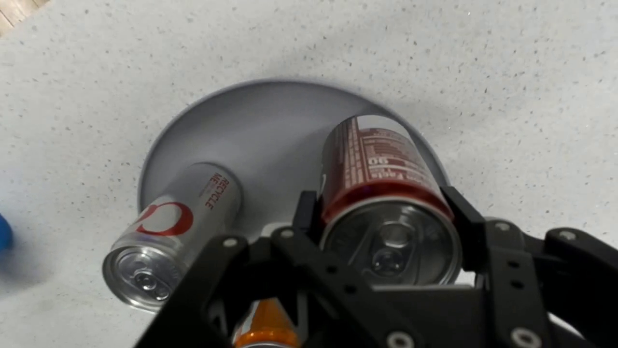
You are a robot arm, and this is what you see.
Q: Identify whichever of pixel <565, 197> and the orange can at <268, 324> lies farther from the camera.
A: Pixel <565, 197>.
Q: Identify whichever of pixel <215, 165> and the silver can at <193, 213> lies farther from the camera.
A: Pixel <215, 165>.
Q: Identify whichever of the grey round plate at <260, 116> and the dark red soda can at <381, 154> lies farther from the camera.
A: The grey round plate.
Q: So how far away from us is pixel <499, 166> in this picture? A rough figure will do.
A: 28 cm.
Q: Say the depth of pixel <388, 28>. A rough figure will do.
A: 23 cm.
Q: distance camera pixel <243, 99>
A rough figure will do.
A: 26 cm.
Q: How far is the dark red soda can at <381, 154> to the orange can at <268, 324>? A rough figure will do.
A: 15 cm.
Q: How far is pixel <422, 141> from me, looking through this camera? A rough figure will do.
A: 25 cm.
